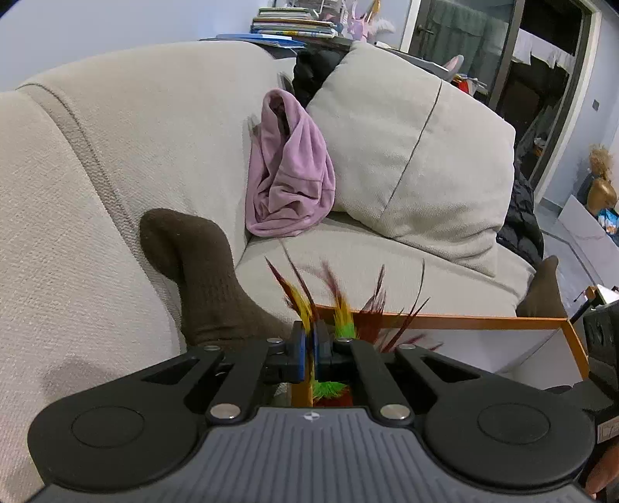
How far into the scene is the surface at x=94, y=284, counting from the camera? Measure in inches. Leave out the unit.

6.4

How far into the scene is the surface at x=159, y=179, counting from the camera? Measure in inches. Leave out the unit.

9.4

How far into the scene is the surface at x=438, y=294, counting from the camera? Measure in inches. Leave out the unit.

14.8

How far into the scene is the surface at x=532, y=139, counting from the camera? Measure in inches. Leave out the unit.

89.3

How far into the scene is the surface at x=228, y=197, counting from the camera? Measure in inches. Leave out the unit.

14.1

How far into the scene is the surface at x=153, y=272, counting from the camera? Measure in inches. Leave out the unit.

9.3

